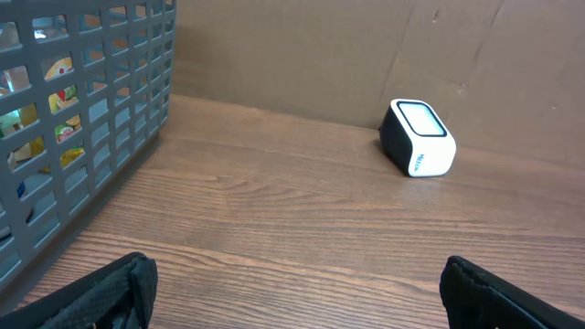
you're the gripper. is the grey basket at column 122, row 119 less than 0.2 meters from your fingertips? no
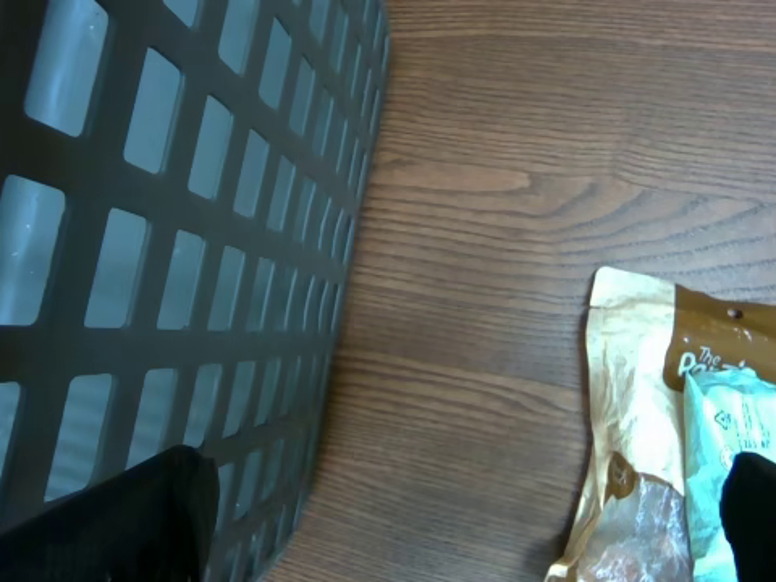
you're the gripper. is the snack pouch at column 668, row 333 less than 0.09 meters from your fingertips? no
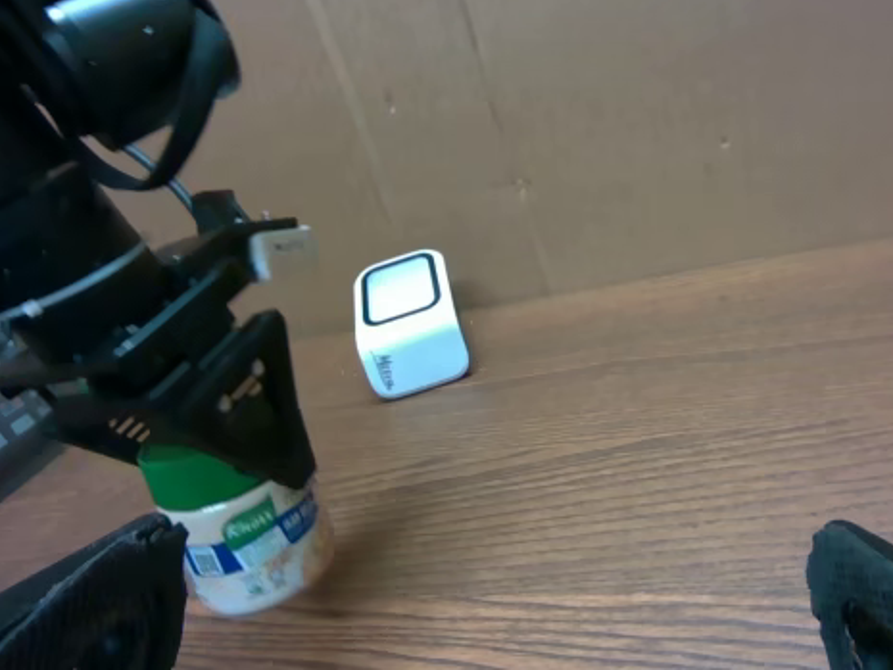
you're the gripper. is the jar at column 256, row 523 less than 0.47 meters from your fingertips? yes
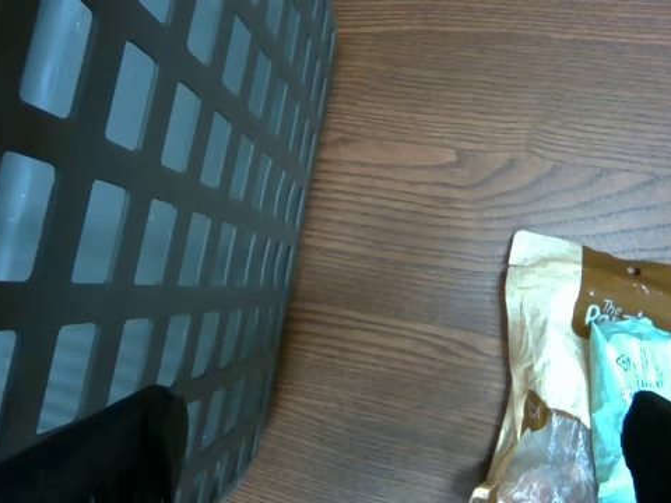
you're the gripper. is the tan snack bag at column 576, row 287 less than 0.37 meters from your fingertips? yes
